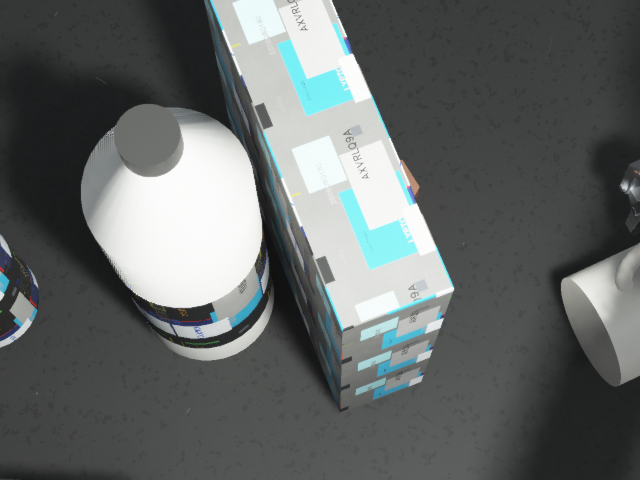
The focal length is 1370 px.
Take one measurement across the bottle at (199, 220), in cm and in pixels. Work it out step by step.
True size ≈ 8.7 cm
Edges: (116, 271), (255, 187)
Size in pixels = √((255 - 116)² + (271 - 187)²) = 162 px
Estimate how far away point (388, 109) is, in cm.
95.0
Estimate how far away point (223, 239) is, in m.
0.677
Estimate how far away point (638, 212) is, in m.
0.777
